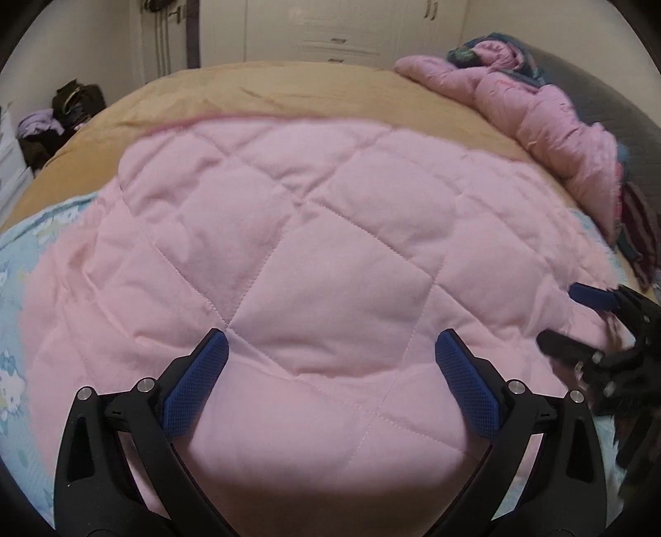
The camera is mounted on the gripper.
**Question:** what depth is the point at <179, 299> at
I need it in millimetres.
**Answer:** 107 millimetres.

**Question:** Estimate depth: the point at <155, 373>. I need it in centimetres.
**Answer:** 8.6 centimetres.

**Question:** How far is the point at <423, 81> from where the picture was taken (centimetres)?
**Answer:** 94.5 centimetres.

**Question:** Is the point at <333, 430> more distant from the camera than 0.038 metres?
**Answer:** Yes.

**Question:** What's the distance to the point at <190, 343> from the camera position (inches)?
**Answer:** 3.9 inches.

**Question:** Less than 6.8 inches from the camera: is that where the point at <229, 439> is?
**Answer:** Yes.

